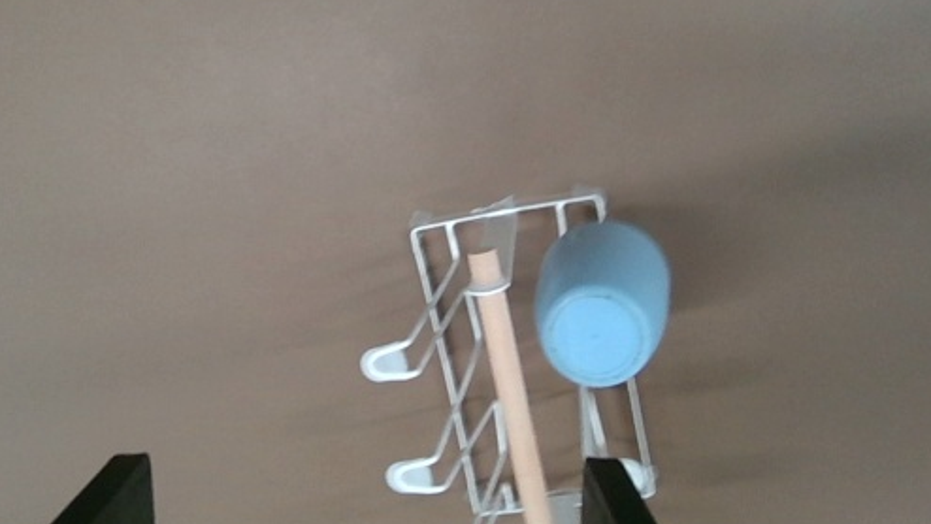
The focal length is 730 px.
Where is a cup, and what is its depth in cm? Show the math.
Position in the image: (604, 302)
Edges: (534, 304), (669, 304)
Size in the image = 669 - 534 = 135 px
Physical size ≈ 7.0 cm
Distance = focal length * physical size / size in the image = 730 * 7.0 / 135 = 37.9 cm
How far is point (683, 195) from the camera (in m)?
0.49
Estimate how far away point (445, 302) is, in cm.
52.9
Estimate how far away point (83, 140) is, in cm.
55.3
